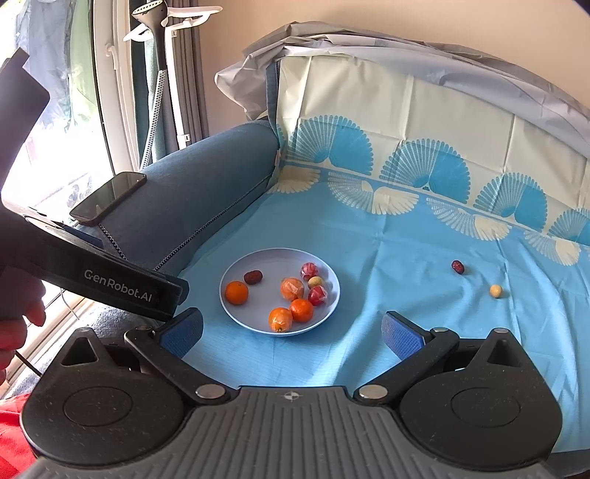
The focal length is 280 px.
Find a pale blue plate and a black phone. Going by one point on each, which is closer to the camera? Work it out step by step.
Pale blue plate: at (277, 263), depth ≈ 51.8 cm
Black phone: at (93, 208), depth ≈ 37.4 cm
Comparison: 37.4 < 51.8
Closer to the camera: black phone
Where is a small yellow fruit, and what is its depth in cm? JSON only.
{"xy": [496, 290], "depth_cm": 43.5}
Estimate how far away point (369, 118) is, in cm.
70.4
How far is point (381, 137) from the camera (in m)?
0.714
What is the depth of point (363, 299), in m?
0.459
